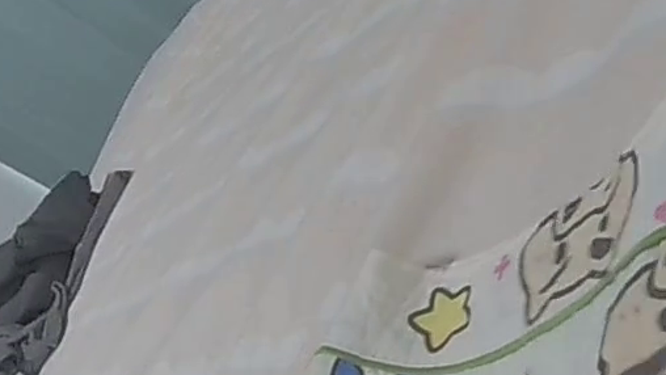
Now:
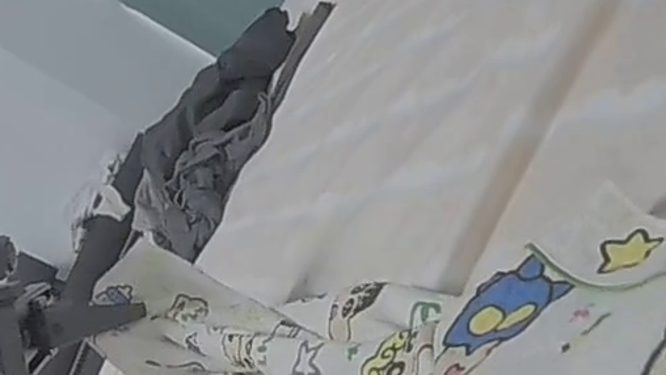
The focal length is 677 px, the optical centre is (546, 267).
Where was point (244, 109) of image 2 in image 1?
[41, 296]
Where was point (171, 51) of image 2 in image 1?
[2, 184]
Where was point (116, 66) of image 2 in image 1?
out of view
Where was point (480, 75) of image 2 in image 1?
out of view
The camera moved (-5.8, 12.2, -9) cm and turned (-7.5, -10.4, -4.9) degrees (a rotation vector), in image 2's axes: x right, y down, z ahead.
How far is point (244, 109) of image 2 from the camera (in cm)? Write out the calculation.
Match in image 1: (41, 296)
Lens distortion: too large to triangulate
Depth ≈ 98.7 cm
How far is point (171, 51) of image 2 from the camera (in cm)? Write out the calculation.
Match in image 1: (2, 184)
Lens distortion: too large to triangulate
Depth ≈ 251.8 cm
